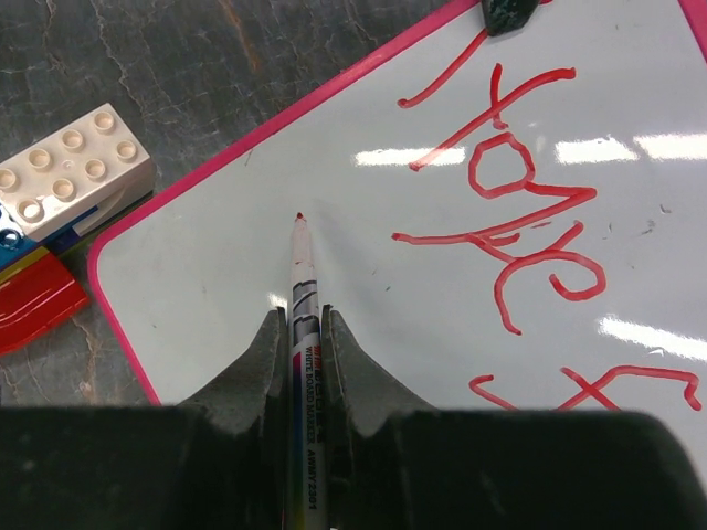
Distance, the spot at pixel x=643, y=116 to the spot at pixel x=309, y=52 in cm? Tell me briefly.
Answer:
Somewhere around 23.1 centimetres.
Depth estimate for the spot at pixel x=138, y=228, please. Answer in cm. Tell me briefly.
Answer:
Estimated at 22.9 centimetres.
From the camera, how far is the spot at pixel x=146, y=180 in cm? Tell me briefly.
Answer:
Roughly 24.2 centimetres from the viewpoint.
Estimate the camera's range to the spot at pixel x=643, y=116. Answer in cm. Tell me briefly.
Answer:
Close to 17.2 centimetres.
Taking the spot at pixel x=491, y=278 as the closer one, how much farther is the spot at pixel x=309, y=52 in cm? Tell me briefly.
Answer:
14.2 centimetres behind.
